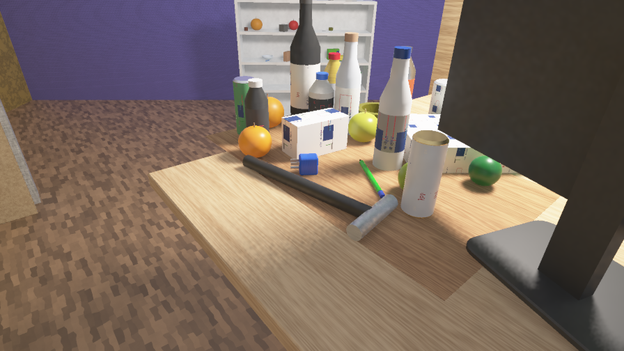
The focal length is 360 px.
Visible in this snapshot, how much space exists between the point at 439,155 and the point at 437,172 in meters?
0.028

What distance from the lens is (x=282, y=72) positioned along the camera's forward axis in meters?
2.616

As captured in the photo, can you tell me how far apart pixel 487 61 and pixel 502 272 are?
0.967 feet

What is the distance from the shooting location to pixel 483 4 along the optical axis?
50.5 centimetres

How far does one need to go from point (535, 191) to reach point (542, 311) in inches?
12.60

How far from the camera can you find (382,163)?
0.710 metres

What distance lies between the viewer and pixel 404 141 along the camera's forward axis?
0.694 meters

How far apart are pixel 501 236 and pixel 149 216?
67.98 inches

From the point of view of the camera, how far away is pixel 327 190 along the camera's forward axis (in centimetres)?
59.3

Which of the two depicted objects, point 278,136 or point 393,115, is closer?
point 393,115

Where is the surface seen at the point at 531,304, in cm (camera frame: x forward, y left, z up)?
(41.3, -25.5, -15.0)

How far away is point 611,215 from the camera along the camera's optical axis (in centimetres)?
36.9

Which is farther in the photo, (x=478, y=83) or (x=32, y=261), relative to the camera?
(x=32, y=261)

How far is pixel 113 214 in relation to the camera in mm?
1838

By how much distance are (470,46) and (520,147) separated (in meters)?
0.171

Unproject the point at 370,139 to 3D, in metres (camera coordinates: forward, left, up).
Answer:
(0.818, -0.135, 0.082)

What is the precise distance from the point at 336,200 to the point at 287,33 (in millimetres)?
2015

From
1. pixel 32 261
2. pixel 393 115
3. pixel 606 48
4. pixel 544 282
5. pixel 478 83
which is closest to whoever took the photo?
pixel 606 48

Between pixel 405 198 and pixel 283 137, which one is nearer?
pixel 405 198

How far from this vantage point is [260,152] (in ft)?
2.381

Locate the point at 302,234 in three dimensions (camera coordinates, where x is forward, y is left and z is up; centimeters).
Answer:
(53.1, 1.4, -8.8)

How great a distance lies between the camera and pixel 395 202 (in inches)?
22.69

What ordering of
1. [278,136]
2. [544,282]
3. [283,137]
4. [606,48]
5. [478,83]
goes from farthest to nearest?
1. [278,136]
2. [283,137]
3. [478,83]
4. [544,282]
5. [606,48]
